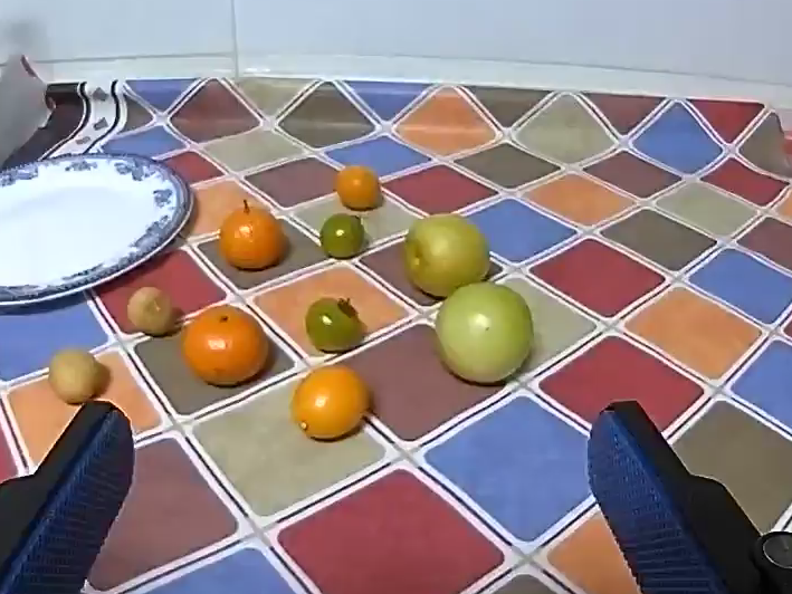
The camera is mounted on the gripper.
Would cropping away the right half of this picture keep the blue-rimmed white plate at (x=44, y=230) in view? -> Yes
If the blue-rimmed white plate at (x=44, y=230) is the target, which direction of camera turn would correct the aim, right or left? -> Left
